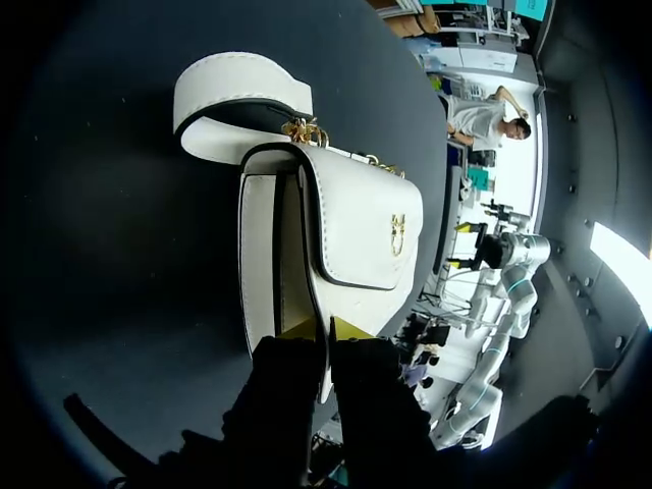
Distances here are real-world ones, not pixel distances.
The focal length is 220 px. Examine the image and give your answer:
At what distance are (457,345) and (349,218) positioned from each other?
5840 mm

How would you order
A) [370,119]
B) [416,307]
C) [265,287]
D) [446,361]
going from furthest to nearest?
1. [446,361]
2. [416,307]
3. [370,119]
4. [265,287]

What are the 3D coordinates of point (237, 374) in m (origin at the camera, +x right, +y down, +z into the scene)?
(-0.067, 0.101, 0.133)

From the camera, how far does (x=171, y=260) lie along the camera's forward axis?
0.285 ft

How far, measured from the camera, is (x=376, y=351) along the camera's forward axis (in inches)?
2.96

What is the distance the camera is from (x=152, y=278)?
0.259ft

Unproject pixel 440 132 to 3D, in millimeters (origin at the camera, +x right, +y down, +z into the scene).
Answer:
(370, -353, 559)

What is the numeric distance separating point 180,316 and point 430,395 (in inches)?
255.98

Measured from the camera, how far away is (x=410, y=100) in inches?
11.63

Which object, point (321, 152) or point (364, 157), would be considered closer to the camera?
point (321, 152)

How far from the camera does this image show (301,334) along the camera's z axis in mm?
87

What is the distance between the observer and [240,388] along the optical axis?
0.448 feet

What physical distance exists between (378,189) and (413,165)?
0.29 metres

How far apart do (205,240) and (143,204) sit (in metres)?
0.04

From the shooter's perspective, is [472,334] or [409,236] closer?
[409,236]

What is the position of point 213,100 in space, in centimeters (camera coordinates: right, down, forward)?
(-4.3, -5.5, 6.1)

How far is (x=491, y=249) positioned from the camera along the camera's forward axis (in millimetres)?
445

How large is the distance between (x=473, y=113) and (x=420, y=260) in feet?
5.17

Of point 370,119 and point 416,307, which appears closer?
point 370,119

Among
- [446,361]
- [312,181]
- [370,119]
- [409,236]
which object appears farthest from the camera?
[446,361]

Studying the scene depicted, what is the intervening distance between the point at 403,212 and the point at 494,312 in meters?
5.48

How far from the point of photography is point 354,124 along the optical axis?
18.3 cm

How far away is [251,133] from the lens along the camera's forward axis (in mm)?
101
